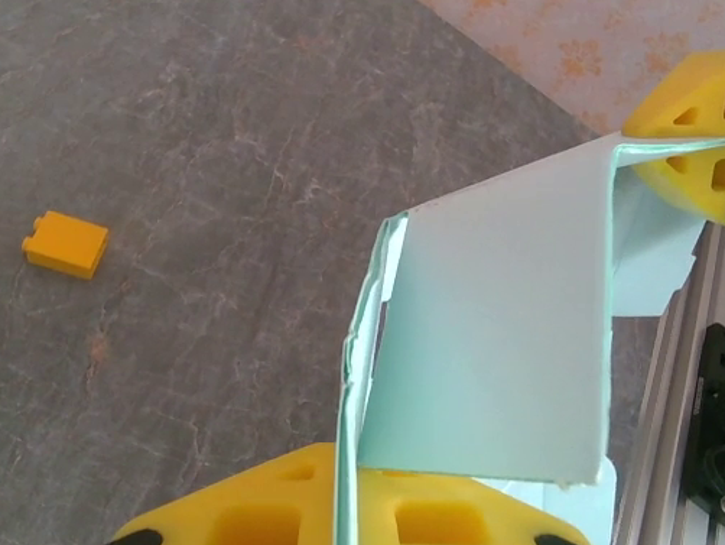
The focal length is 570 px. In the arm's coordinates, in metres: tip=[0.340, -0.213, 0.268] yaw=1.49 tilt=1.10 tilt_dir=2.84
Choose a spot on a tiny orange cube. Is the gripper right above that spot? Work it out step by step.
Tiny orange cube: at (67, 243)
Where the gripper would land: (345, 469)
Gap right in the picture ≈ -0.089 m
Gap up in the picture ≈ 0.180 m
Picture right, in the arm's axes = (cos(yaw), sin(yaw)) = (cos(1.49), sin(1.49)) = (0.081, 0.997)
Picture up, in the arm's axes = (-sin(yaw), cos(yaw)) = (-0.997, 0.081)
Move = gap right * picture right + gap up * picture up = -0.089 * (0.081, 0.997) + 0.180 * (-0.997, 0.081) = (-0.187, -0.074) m
Goal = tip + move = (0.340, -0.213) + (-0.187, -0.074) = (0.153, -0.287) m
Length of the move = sqrt((-0.187)^2 + (-0.074)^2) = 0.201 m
Lined up (within 0.02 m)? 0.201 >= 0.02, so no
